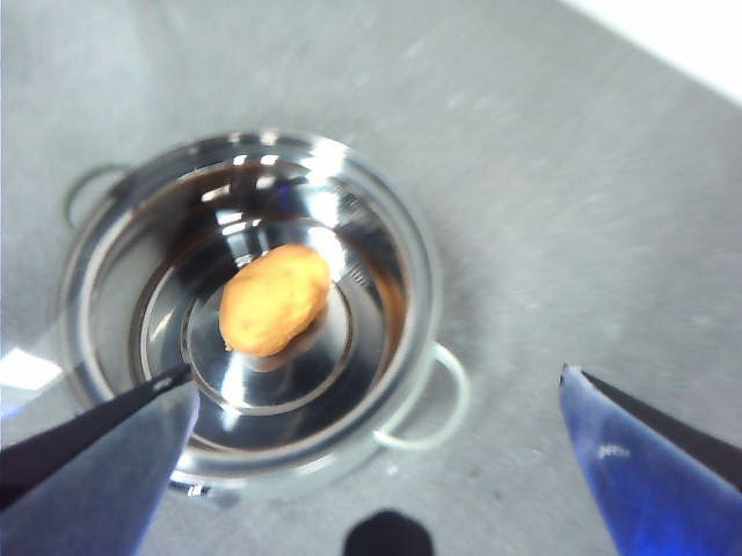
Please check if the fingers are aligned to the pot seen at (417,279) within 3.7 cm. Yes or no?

No.

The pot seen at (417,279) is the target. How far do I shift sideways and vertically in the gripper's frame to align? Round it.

3 cm right, 6 cm down.

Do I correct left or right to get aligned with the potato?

Left.

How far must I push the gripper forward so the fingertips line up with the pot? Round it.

Approx. 21 cm.

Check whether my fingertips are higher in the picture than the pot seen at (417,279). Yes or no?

No.

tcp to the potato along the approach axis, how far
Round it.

Approx. 22 cm.

